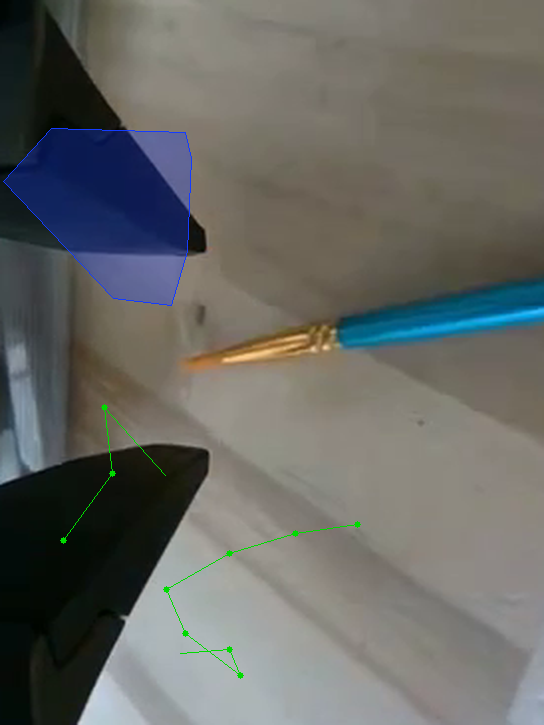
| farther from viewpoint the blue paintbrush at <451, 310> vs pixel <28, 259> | pixel <28, 259> |
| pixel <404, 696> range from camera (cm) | 11.1 |
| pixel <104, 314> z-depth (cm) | 14.8 |
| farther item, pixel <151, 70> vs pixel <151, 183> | pixel <151, 70> |
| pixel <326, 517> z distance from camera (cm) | 11.3 |
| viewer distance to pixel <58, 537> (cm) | 7.7 |
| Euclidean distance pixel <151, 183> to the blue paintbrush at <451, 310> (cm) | 4.2 |
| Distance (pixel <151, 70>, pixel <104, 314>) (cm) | 5.6 |
